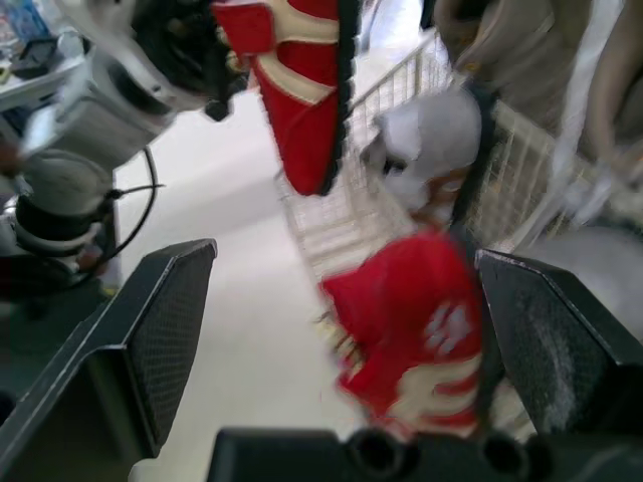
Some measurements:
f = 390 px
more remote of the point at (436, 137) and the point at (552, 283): The point at (436, 137)
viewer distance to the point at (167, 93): 0.225 m
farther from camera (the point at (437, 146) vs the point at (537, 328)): The point at (437, 146)
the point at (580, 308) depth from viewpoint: 0.067 m
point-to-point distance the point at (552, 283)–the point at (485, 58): 0.204 m
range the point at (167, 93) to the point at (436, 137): 0.160 m
